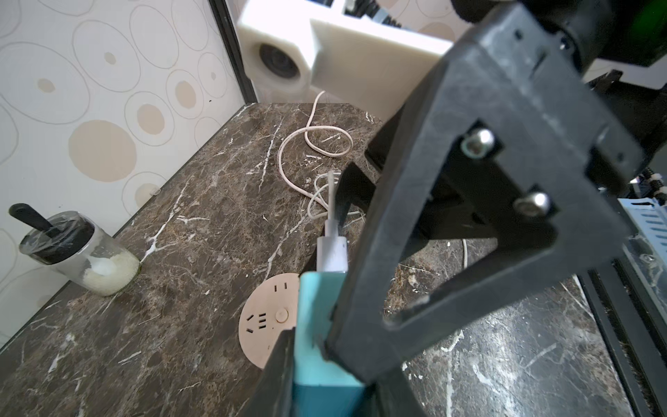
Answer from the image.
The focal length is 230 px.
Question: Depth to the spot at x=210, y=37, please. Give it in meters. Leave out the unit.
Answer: 0.628

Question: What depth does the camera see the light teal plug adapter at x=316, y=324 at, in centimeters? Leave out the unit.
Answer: 7.7

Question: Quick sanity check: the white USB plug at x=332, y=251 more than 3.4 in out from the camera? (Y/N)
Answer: Y.

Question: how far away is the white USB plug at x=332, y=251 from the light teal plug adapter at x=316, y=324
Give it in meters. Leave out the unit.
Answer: 0.046

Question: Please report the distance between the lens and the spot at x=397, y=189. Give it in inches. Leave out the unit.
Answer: 2.4

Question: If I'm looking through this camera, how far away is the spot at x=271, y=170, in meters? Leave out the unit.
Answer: 0.498

